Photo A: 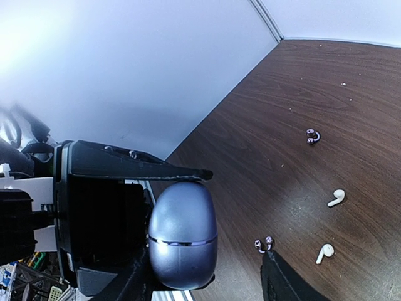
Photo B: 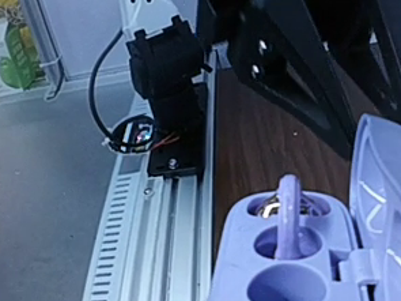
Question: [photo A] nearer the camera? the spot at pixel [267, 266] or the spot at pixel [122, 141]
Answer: spot at pixel [267, 266]

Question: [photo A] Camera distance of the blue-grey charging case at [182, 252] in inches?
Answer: 2.8

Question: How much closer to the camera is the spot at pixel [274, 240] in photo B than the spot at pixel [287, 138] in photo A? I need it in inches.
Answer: 12.8

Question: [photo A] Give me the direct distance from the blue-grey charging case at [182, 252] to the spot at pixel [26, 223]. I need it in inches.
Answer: 3.5

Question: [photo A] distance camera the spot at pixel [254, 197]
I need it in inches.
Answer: 15.1

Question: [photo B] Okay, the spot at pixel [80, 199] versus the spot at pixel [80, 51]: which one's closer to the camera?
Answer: spot at pixel [80, 199]

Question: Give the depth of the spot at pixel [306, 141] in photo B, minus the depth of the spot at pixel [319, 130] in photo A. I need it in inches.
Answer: 6.9

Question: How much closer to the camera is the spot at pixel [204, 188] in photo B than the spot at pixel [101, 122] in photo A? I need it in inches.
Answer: 3.6

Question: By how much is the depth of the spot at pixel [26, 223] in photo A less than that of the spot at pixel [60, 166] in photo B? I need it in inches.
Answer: 21.0

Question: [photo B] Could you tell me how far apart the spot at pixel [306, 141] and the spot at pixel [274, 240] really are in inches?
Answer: 18.5

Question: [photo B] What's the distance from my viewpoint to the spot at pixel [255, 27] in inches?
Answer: 7.8

